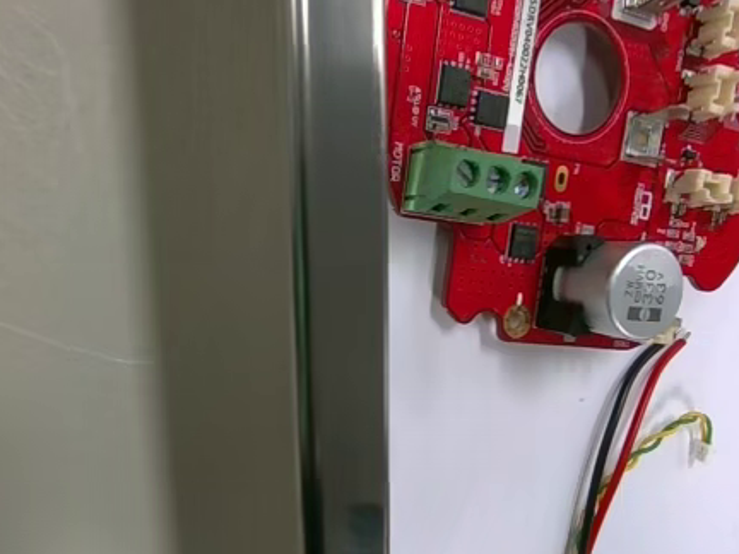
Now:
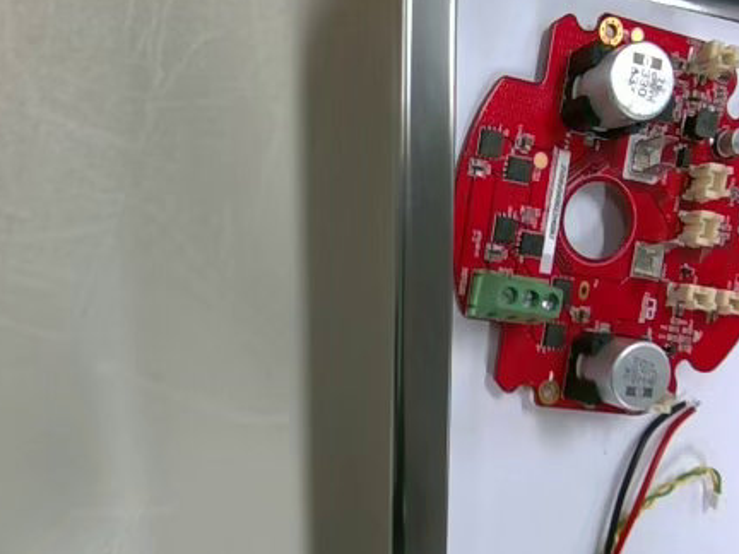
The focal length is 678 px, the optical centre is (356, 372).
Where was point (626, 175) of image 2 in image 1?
[617, 14]
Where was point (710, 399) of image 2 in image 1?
[704, 328]
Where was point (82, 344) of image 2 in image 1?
out of view
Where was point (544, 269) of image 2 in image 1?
[509, 146]
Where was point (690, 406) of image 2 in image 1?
[680, 337]
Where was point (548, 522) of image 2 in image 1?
[514, 490]
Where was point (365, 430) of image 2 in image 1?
[268, 378]
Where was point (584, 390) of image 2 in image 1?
[564, 316]
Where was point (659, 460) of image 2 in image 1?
[646, 407]
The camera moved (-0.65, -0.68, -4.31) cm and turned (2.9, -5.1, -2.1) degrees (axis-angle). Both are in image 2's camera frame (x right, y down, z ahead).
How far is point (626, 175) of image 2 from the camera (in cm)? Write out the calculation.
In image 1: (617, 14)
Lens distortion: small
With the camera's turn undone = (617, 14) rotated by (-2.9, 5.1, 2.1) degrees = (694, 55)
Shift in y = 55 - 175 = -120 px
Pixels from centre = 55 - 372 = -317 px
Depth = (focal length * move down - pixels from centre * move ahead) / shift = (678 * (-0.68) - (-317) * (-4.31)) / (-120) = (-461.04 - 1366.27) / (-120) = -1827.31 / (-120) = 15.2 cm
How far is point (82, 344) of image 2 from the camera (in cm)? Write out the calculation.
In image 1: out of view, so can't triangulate
Depth ≈ 12.3 cm
